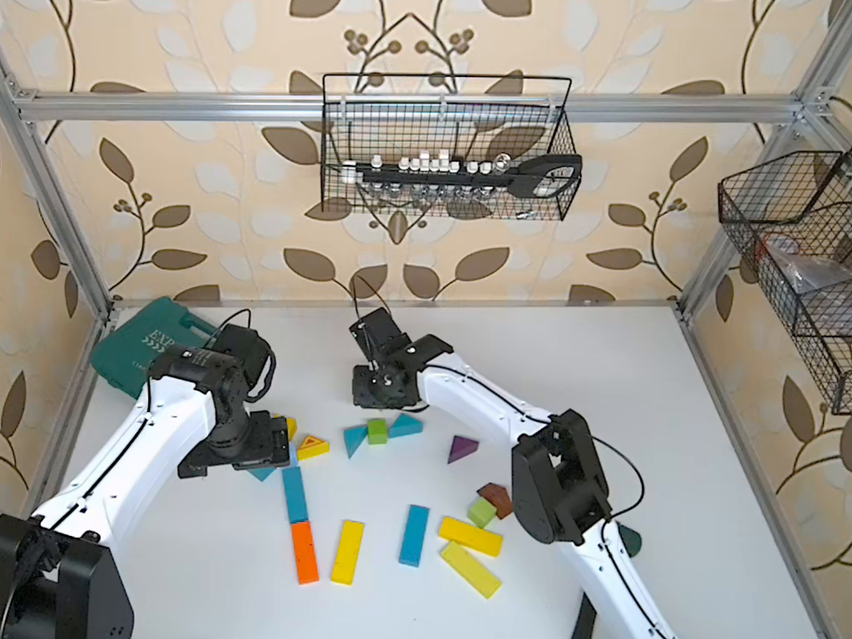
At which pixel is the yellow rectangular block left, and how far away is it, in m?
(347, 552), 0.904 m
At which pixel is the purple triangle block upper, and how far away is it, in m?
(459, 449), 0.994 m
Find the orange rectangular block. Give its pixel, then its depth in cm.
(305, 556), 90.1 cm
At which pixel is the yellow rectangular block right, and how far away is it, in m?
(452, 530), 0.930 m
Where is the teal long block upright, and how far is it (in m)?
(417, 526), 0.932 m
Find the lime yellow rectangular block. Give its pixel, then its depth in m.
(452, 552), 0.901 m
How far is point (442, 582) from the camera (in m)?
0.89
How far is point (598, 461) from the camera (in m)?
0.68
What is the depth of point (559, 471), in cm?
70.5
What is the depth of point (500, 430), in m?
0.69
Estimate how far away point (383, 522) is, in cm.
93.8
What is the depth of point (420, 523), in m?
0.94
